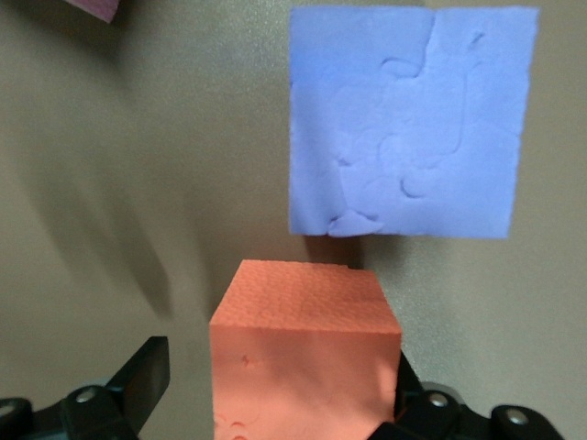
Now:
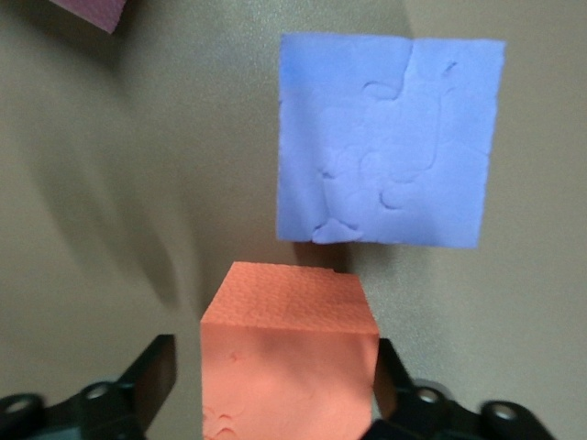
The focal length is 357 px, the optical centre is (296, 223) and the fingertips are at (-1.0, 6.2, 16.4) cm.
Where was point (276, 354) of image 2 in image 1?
[291, 356]
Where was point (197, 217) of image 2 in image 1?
[203, 214]
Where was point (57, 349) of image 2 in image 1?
[55, 357]
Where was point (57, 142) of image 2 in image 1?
[54, 139]
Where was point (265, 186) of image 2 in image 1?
[274, 179]
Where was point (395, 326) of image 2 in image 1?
[413, 324]
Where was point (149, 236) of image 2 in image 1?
[153, 235]
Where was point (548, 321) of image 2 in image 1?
[577, 316]
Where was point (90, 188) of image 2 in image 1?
[89, 186]
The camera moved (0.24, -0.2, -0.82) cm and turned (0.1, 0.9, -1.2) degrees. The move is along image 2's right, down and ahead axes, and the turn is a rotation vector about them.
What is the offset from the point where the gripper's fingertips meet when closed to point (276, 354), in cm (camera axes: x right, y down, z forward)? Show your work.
Same point in image 1: (291, 356)
Lens distortion: small
With the camera's turn undone = (291, 356) rotated by (-0.1, -0.9, 1.2) degrees = (283, 357)
Shift in x = 283 - 276 = 7 px, too small to triangulate
Estimated depth ≈ 11.7 cm
Right of the camera = (x - centre x) × depth / focal length = (276 - 296) × 11.7 / 357 = -0.7 cm
Down from the camera = (y - centre y) × depth / focal length = (354 - 223) × 11.7 / 357 = 4.3 cm
From the fingertips = (right, down, depth) - fingertips = (-0.7, 4.3, 11.7) - (-1.0, 6.2, 16.4) = (0.3, -1.9, -4.7) cm
Between the fingers? no
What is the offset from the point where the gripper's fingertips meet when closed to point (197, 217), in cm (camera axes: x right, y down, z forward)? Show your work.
Same point in image 1: (203, 214)
Lens distortion: small
With the camera's turn undone = (203, 214) rotated by (-0.1, -0.9, 1.2) degrees = (197, 213)
Shift in y = 213 - 217 = -4 px, too small to triangulate
Estimated depth ≈ 16.8 cm
Right of the camera = (x - centre x) × depth / focal length = (197 - 296) × 16.8 / 357 = -4.7 cm
Down from the camera = (y - centre y) × depth / focal length = (217 - 223) × 16.8 / 357 = -0.3 cm
From the fingertips = (right, down, depth) - fingertips = (-4.7, -0.3, 16.8) - (-1.0, 6.2, 16.4) = (-3.7, -6.5, 0.4) cm
Between the fingers? no
